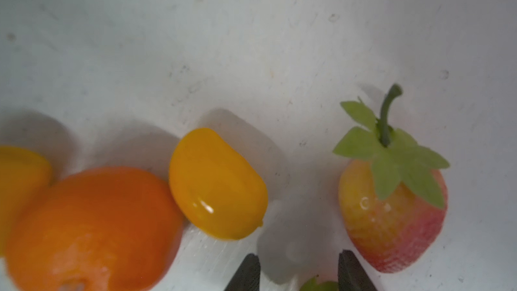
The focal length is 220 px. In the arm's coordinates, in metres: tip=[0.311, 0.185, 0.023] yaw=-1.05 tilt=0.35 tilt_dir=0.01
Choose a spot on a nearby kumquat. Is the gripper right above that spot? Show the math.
Nearby kumquat: at (215, 183)
Going straight down, the gripper lands at: (282, 253)
Offset right in the picture ≈ -0.027 m
Offset up in the picture ≈ 0.040 m
Picture right, in the arm's axes = (cos(yaw), sin(yaw)) = (cos(-1.05), sin(-1.05)) = (0.498, -0.867)
Picture up, in the arm's axes = (-sin(yaw), cos(yaw)) = (0.867, 0.498)
Move = offset right × picture right + offset up × picture up = -0.027 × (0.498, -0.867) + 0.040 × (0.867, 0.498) = (0.021, 0.043) m
Goal = tip + move = (0.311, 0.185) + (0.021, 0.043) = (0.332, 0.228) m
Distance to move = √(0.021² + 0.043²) = 0.048 m
Lined up (within 0.02 m)? 0.048 ≥ 0.02, so no
